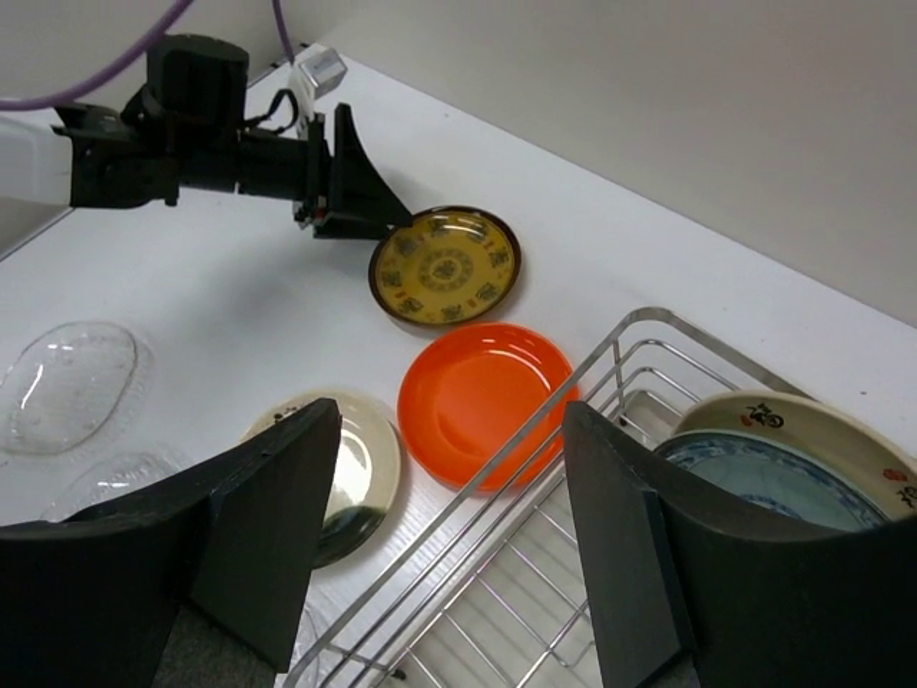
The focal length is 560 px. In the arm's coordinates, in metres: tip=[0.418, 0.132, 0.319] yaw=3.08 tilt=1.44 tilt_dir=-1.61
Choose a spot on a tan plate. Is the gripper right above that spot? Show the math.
Tan plate: at (803, 419)
Where the gripper would land: (518, 590)
Offset right in the picture: about 0.149 m
Offset up in the picture: about 0.050 m
Picture right, in the arm's axes = (cos(yaw), sin(yaw)) = (cos(3.08), sin(3.08)) = (-0.998, 0.062)
Picture up, in the arm's axes = (-sin(yaw), cos(yaw)) = (-0.062, -0.998)
Move = offset right * picture right + offset up * picture up = 0.149 * (-0.998, 0.062) + 0.050 * (-0.062, -0.998) = (-0.152, -0.041) m
Goal = tip + move = (0.418, 0.132) + (-0.152, -0.041) = (0.266, 0.091) m
Length of the move = sqrt((-0.152)^2 + (-0.041)^2) = 0.157 m
Lined up (within 0.02 m)? 0.157 >= 0.02, so no
